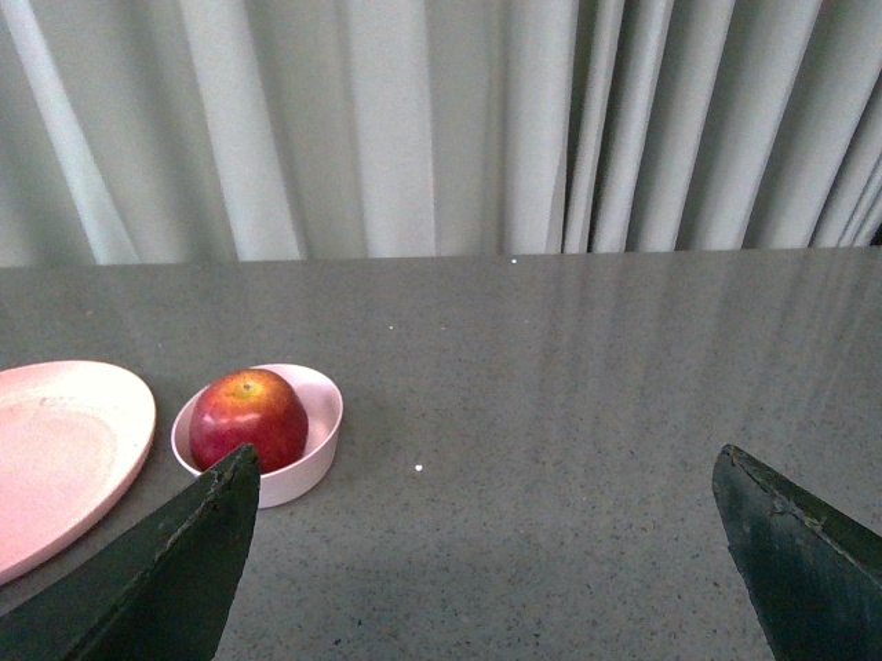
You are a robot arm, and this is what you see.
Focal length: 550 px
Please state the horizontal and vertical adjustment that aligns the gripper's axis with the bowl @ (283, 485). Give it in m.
The sideways and vertical offset from the gripper's axis to the bowl @ (283, 485) is 0.111 m to the left and 0.190 m down.
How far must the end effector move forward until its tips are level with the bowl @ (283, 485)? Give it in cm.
18.2 cm ahead.
